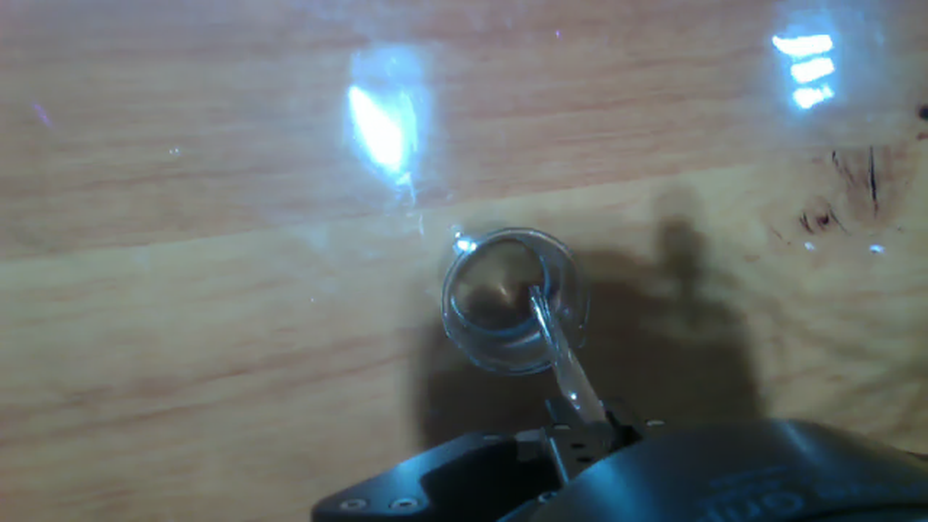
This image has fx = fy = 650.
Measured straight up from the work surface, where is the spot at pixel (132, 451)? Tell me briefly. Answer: Its height is 0.0 cm.
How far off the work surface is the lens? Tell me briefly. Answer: The camera is at 39.4 cm.
